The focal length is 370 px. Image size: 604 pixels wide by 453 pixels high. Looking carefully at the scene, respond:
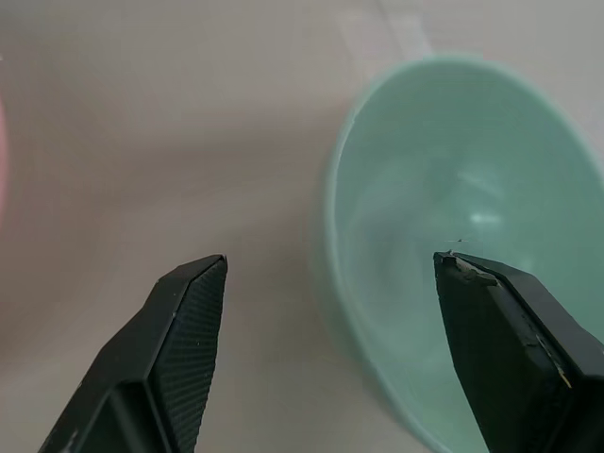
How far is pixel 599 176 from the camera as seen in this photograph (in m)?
0.15

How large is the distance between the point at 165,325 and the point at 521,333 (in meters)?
0.06

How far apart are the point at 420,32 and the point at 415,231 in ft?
0.41

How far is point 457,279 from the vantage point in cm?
8.8

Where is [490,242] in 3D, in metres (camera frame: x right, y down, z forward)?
(0.088, 0.007, 0.168)

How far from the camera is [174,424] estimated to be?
0.06 meters

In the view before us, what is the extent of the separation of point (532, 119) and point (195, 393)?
166mm

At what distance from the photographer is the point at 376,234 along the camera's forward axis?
0.482 ft

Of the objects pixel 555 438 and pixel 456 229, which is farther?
pixel 456 229

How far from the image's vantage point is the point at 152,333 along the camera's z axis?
63mm

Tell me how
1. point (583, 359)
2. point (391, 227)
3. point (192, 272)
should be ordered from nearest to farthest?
point (583, 359), point (192, 272), point (391, 227)

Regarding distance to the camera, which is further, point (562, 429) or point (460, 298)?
point (460, 298)

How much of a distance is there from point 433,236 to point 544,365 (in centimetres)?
10.6

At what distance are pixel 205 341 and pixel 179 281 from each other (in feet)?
0.05

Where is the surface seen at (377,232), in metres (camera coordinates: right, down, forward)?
(0.032, 0.003, 0.147)

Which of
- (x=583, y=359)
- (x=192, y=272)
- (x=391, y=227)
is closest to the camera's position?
(x=583, y=359)

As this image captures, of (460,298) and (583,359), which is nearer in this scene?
(583,359)

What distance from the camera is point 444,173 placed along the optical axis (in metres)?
0.16

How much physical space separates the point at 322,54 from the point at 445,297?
134 mm

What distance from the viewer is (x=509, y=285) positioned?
7.3cm

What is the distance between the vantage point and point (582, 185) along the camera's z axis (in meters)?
0.16

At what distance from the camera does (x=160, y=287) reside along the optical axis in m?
0.08

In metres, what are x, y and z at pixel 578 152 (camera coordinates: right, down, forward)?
(0.121, -0.032, 0.157)
